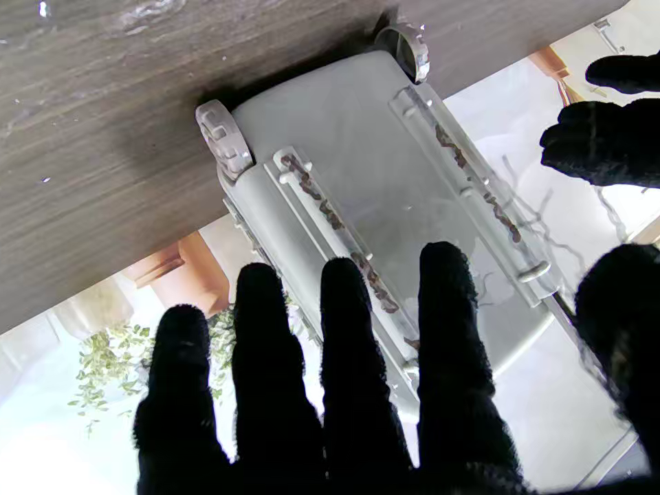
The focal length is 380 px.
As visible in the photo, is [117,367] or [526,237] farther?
[117,367]

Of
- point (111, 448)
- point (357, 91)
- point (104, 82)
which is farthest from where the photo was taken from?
point (111, 448)

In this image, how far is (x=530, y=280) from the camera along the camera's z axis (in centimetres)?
27.6

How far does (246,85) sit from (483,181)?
0.197 m

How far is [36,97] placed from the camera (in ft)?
0.627

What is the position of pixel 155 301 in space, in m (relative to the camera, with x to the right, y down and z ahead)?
(-0.226, 0.070, 0.483)

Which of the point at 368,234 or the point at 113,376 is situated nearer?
the point at 368,234

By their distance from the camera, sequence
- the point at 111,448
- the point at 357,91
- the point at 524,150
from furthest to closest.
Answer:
the point at 524,150, the point at 111,448, the point at 357,91

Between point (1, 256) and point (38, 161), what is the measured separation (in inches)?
4.69

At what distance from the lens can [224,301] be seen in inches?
19.11

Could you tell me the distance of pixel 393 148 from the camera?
289 millimetres

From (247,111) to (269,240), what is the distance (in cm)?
10.1

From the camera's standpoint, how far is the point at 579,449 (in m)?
0.471

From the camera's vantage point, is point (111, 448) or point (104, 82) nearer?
point (104, 82)

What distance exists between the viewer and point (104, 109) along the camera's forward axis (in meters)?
0.229

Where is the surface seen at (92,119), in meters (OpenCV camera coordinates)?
(-0.146, -0.079, 0.230)

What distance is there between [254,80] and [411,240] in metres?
0.175

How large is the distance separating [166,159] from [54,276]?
0.634ft

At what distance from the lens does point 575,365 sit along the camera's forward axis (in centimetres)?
50.1

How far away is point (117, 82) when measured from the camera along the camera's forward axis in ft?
0.709

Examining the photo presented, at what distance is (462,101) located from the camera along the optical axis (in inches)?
23.78

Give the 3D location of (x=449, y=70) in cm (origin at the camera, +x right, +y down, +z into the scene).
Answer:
(16.2, -23.9, 50.9)

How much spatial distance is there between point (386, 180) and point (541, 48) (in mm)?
557
